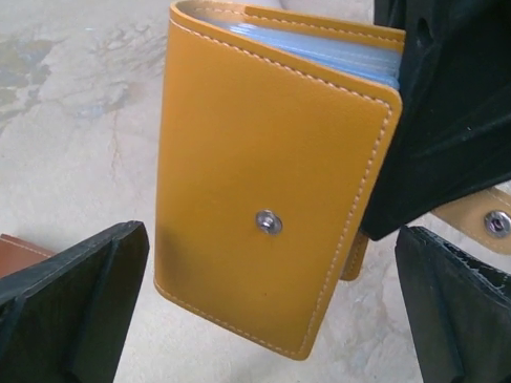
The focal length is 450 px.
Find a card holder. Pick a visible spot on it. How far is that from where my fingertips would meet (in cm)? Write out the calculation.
Where the fingertips would meet: at (270, 234), depth: about 14.8 cm
Card holder: at (282, 102), depth: about 11.6 cm
Ahead = object depth - fingertip depth = 11.6 - 14.8 = -3.2 cm
Right of the fingertips: about 0.5 cm
Down from the fingertips: about -3.9 cm
Distance = sqrt(ahead^2 + right^2 + down^2) = sqrt((-3.2)^2 + 0.5^2 + (-3.9)^2) = 5.1 cm
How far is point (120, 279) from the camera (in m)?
0.125
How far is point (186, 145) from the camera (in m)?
0.133
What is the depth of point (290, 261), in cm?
13.7
